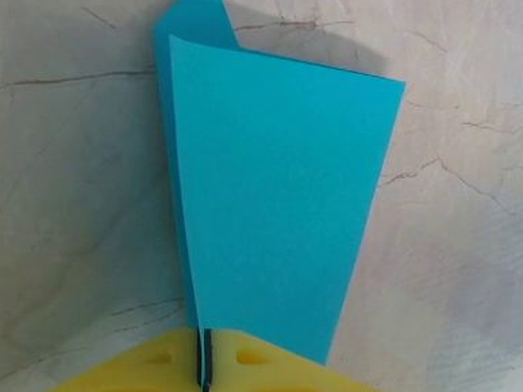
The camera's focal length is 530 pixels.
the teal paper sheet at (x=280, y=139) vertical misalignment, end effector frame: Up by 25 mm
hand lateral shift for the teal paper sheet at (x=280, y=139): Right by 16 mm
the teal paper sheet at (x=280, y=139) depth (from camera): 115 mm
